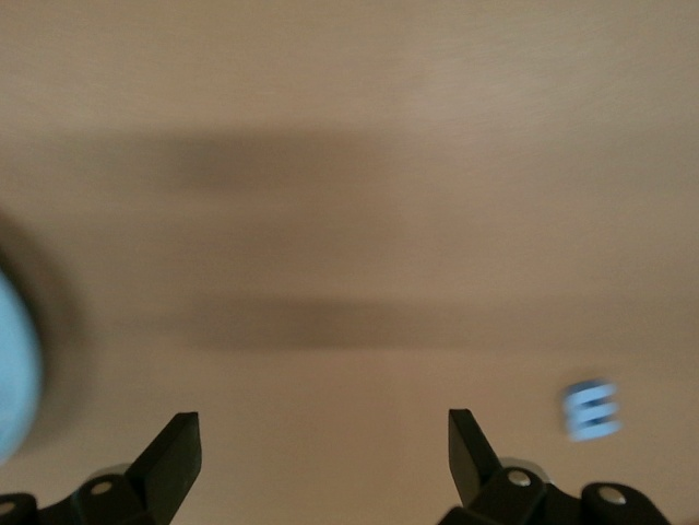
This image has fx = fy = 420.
Q: Can you see if the blue plate at pixel (20, 352) is left of the fingertips? Write 1 for yes and 0 for no.
A: 1
Q: How far ahead, along the approach direction, is the blue plate at pixel (20, 352) from the gripper fingers in centimeters? Answer in a sentence.
A: The along-axis distance from the fingertips to the blue plate at pixel (20, 352) works out to 8.3 cm.
